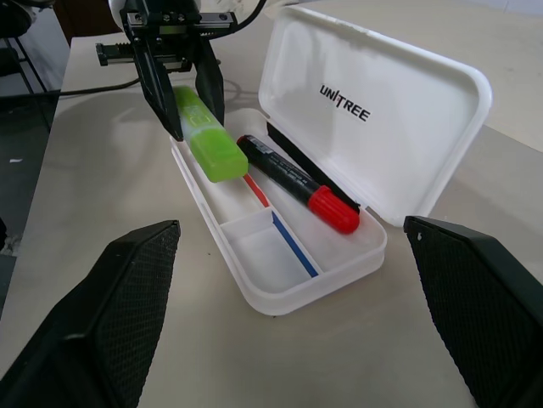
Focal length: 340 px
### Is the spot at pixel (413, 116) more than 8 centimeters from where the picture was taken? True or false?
true

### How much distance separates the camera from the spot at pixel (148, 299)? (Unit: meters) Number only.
0.075

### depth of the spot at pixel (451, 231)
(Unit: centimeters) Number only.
8.1

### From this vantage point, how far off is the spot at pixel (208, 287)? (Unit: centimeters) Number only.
18.3

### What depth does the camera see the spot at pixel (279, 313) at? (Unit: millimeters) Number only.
163

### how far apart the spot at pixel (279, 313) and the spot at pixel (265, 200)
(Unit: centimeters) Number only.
7.8

